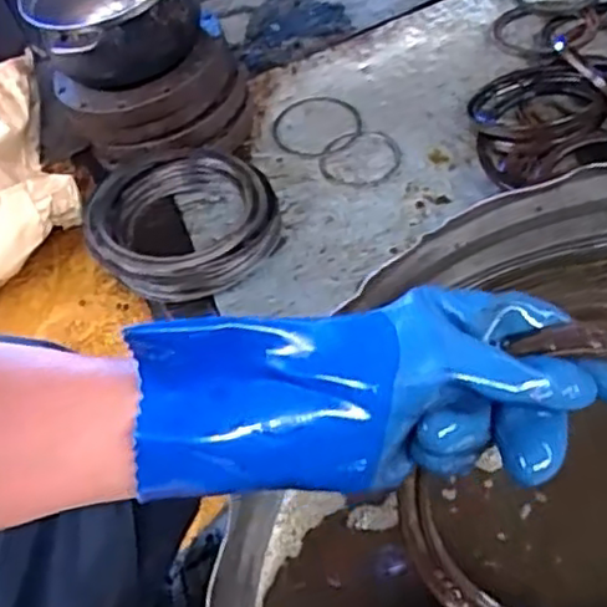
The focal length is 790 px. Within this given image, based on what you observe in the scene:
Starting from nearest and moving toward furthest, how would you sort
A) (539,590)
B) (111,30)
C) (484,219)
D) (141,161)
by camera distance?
(539,590), (484,219), (111,30), (141,161)

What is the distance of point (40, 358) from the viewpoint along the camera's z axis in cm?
36.1

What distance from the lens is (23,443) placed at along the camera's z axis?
33.9 centimetres

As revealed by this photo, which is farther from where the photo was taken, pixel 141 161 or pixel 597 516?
pixel 141 161

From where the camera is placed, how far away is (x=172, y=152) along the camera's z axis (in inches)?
39.31

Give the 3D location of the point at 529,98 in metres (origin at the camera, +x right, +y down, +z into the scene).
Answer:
(0.307, -0.277, 1.046)

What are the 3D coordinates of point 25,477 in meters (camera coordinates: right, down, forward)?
(-0.114, 0.070, 0.338)

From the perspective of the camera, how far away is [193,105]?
983 mm

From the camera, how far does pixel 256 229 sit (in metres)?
0.905

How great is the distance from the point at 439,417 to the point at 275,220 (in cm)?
60.9

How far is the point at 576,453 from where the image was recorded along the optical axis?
49.4 cm

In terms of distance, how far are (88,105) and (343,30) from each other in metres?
0.464

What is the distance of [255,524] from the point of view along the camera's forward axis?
1.567 feet

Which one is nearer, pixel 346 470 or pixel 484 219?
pixel 346 470

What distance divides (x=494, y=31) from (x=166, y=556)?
92.1 cm

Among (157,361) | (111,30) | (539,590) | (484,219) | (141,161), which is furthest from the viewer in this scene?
(141,161)

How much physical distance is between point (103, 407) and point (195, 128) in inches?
28.72

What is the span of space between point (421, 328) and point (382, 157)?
0.733 metres

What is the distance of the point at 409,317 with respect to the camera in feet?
1.160

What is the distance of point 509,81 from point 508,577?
31.49 inches

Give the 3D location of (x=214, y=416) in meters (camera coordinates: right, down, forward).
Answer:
(-0.037, 0.046, 0.338)

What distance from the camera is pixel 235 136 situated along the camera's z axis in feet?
3.430

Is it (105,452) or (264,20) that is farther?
(264,20)
